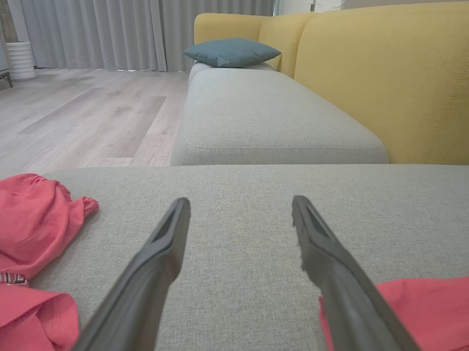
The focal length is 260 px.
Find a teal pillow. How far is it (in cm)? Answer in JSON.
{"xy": [236, 52], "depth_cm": 157.7}
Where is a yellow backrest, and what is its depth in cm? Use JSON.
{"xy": [441, 71], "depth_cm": 56.5}
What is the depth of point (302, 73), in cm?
139.8
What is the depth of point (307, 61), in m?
1.328
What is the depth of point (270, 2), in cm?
322.9
